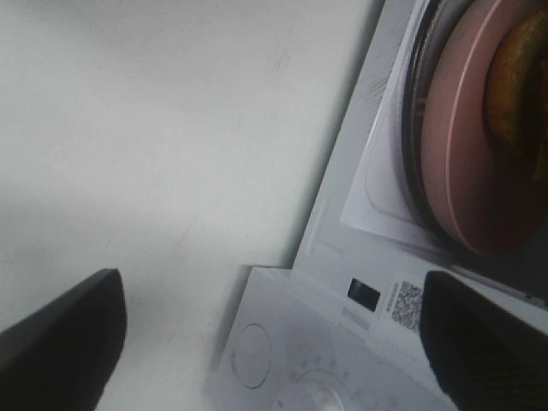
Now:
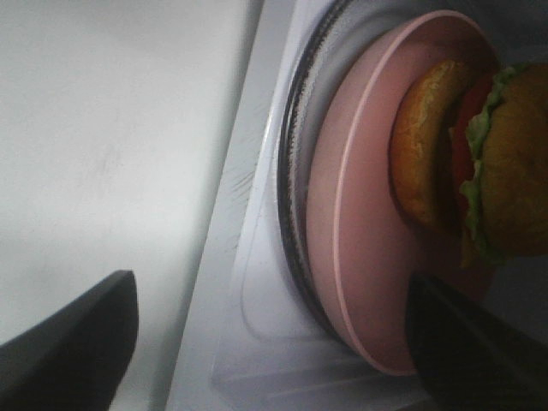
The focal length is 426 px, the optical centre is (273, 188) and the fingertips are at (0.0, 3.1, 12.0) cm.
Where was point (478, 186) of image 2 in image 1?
out of view
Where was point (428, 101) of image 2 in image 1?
[525, 40]
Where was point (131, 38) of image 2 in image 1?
out of view
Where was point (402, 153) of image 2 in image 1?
[499, 81]
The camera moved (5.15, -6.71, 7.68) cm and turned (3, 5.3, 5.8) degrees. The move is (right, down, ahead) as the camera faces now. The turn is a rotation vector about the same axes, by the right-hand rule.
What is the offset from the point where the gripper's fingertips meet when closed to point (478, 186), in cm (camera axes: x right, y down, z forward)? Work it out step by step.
In image 1: out of view, so can't triangulate
Depth by eye ≈ 23.4 cm
Right of the camera ≈ 11.1 cm
Down from the camera ≈ -0.1 cm
Offset = (right, down, depth) - fingertips = (11.1, -0.1, 23.4) - (0.0, 3.1, 12.0) = (11.1, -3.2, 11.4) cm
Would the fingertips close on that exact spot? no
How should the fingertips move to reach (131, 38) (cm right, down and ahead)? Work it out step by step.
In image 1: out of view, so can't triangulate
Depth by eye ≈ 19.7 cm
Right of the camera ≈ -6.5 cm
Down from the camera ≈ -6.8 cm
Offset = (right, down, depth) - fingertips = (-6.5, -6.8, 19.7) - (0.0, 3.1, 12.0) = (-6.5, -9.9, 7.7) cm
Would the fingertips close on that exact spot? no
